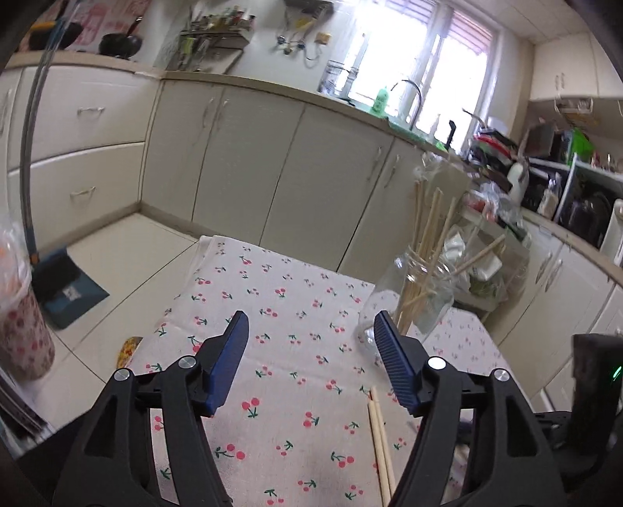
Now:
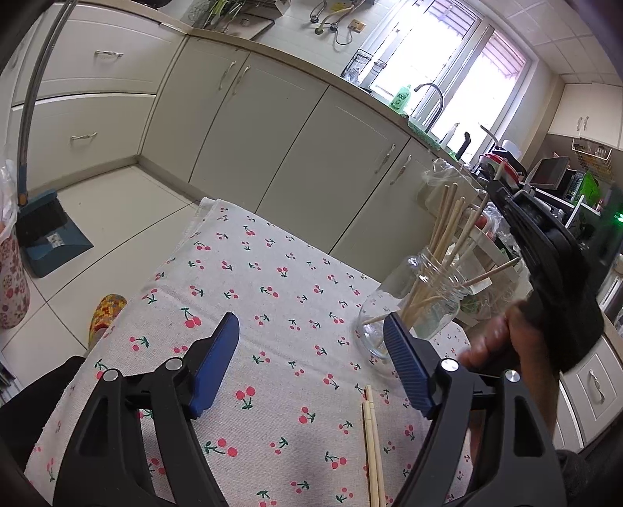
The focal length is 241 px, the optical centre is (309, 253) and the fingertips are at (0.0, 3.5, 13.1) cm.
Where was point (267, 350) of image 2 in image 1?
[269, 365]
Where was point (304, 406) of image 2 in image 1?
[308, 411]
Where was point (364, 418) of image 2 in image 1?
[371, 418]
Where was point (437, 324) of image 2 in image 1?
[436, 318]
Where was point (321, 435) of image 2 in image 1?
[327, 436]
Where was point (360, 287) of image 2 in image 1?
[361, 294]
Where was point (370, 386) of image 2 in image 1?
[375, 387]
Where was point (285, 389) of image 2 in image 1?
[289, 397]
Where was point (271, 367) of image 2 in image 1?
[274, 379]
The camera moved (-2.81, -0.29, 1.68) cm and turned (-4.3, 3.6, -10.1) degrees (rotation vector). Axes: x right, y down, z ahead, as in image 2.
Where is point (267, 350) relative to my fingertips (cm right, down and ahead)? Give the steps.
Same point in image 1: (269, 365)
Lens distortion: too large to triangulate
Depth by eye ≈ 17.5 cm
Right of the camera ≈ -3.3 cm
Down from the camera ≈ 7.5 cm
Offset = (right, down, depth) − fingertips = (-3.3, 7.5, 17.5) − (0.0, 3.5, 13.1) = (-3.3, 4.0, 4.4) cm
Between the fingers? no
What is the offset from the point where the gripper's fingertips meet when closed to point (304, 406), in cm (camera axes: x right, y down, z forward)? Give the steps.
Same point in image 1: (308, 411)
Lens distortion: too large to triangulate
Depth by eye ≈ 15.1 cm
Right of the camera ≈ -0.4 cm
Down from the camera ≈ 11.2 cm
Offset = (right, down, depth) − fingertips = (-0.4, 11.2, 15.1) − (0.0, 3.5, 13.1) = (-0.4, 7.7, 2.0) cm
Between the fingers? no
